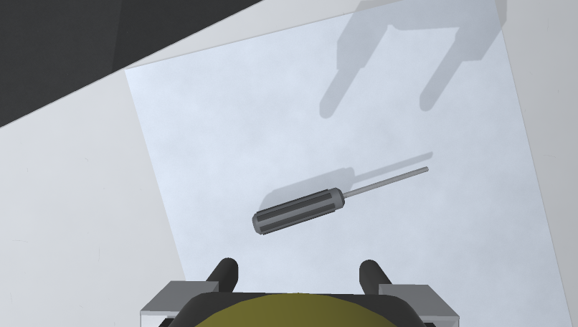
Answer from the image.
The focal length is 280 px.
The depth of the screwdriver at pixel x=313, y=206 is 23 cm.
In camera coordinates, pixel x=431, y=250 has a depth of 26 cm.
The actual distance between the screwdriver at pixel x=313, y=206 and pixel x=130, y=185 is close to 16 cm.
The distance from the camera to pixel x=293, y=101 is 25 cm.
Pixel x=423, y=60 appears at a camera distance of 25 cm.
